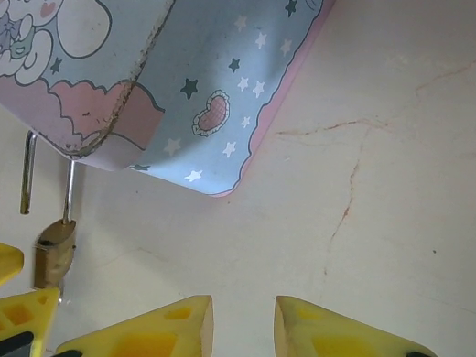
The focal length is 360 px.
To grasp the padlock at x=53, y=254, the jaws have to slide left.
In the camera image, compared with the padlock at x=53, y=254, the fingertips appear lower.
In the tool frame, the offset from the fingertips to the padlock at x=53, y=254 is 3.7 inches left, 1.5 inches down and 2.9 inches forward.
